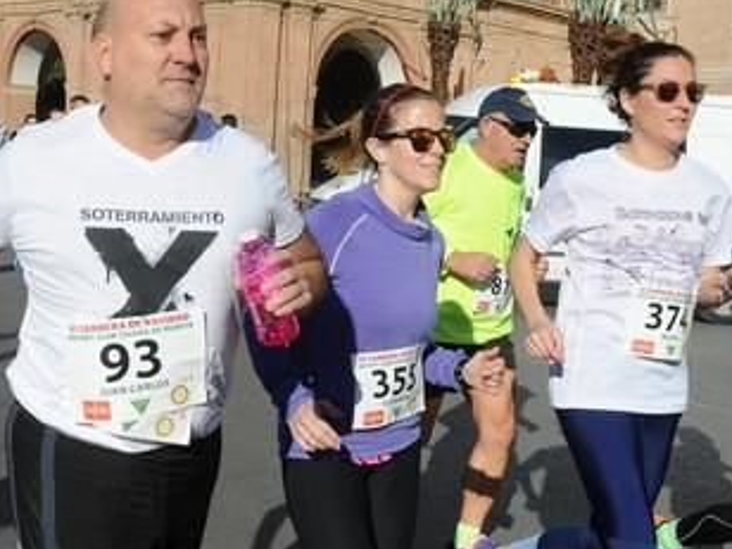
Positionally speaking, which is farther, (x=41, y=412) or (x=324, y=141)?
(x=324, y=141)

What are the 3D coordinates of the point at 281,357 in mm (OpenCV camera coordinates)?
(-230, 227, 3219)

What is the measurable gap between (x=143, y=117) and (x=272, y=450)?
14.8 ft

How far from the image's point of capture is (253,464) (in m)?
6.55

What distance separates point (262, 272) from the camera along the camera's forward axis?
261 centimetres

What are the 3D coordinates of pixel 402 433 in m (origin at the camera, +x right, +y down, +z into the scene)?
(0.11, 0.46, 3.40)

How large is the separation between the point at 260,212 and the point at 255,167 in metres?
0.11

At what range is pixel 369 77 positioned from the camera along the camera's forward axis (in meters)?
33.9

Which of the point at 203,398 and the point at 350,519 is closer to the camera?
the point at 203,398

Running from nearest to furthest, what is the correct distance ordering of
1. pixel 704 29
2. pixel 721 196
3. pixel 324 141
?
pixel 721 196 < pixel 324 141 < pixel 704 29

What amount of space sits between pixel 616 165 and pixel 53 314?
6.45ft

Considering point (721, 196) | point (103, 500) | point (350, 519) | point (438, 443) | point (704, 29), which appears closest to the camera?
point (103, 500)

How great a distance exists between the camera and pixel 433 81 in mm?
30041

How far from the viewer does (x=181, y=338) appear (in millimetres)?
2625

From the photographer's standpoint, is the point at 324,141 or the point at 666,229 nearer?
the point at 666,229

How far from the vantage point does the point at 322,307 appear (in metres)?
3.36

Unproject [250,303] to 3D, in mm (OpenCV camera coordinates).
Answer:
(-255, 63, 2612)

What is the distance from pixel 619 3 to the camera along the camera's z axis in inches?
1129

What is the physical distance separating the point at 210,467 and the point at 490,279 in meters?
2.13

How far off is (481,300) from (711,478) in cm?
252

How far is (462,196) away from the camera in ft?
16.6

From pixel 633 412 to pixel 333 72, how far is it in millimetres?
32080

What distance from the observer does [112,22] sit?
258 centimetres
